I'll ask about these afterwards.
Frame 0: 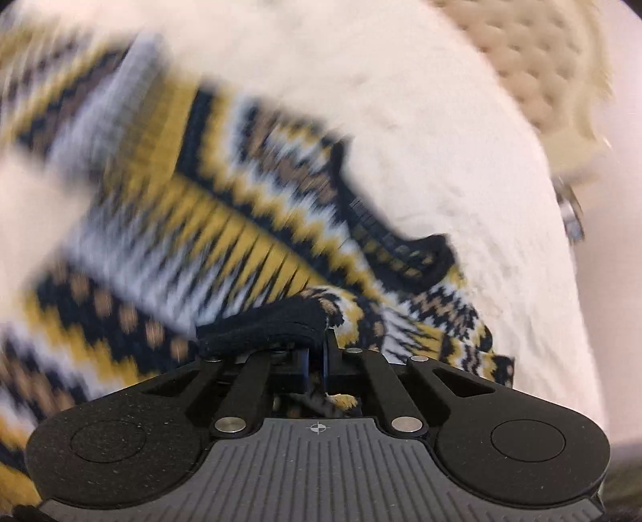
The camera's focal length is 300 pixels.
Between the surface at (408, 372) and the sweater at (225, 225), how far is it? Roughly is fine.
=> about 14 cm
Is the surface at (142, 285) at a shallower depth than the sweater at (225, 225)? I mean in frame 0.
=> yes
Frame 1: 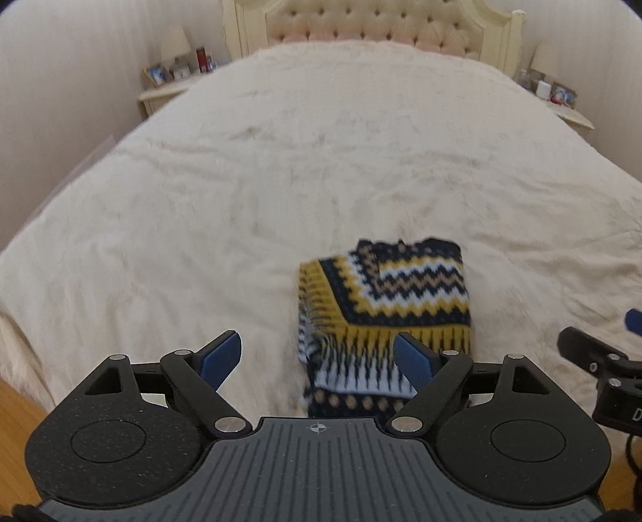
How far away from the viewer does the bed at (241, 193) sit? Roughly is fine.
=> about 47 cm
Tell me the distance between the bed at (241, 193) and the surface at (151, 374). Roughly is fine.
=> about 43 cm
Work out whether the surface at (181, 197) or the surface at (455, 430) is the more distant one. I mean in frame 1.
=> the surface at (181, 197)
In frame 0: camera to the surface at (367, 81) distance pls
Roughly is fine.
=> about 33 cm
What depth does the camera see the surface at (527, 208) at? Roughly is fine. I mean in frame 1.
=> about 44 cm
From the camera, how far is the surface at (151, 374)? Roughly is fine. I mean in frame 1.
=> about 8 cm
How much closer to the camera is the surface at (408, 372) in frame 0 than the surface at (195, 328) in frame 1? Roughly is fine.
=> 24 cm
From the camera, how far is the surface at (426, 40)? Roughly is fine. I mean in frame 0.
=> about 60 cm
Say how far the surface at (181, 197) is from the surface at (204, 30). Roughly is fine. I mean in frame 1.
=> about 155 cm
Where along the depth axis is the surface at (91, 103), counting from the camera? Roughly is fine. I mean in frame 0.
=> about 12 cm
